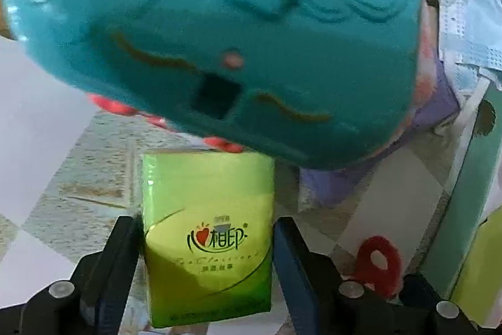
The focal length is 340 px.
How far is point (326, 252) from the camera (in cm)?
14.9
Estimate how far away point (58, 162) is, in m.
0.12
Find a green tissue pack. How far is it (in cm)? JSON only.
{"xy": [208, 204], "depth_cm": 11.0}
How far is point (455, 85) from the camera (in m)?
0.14
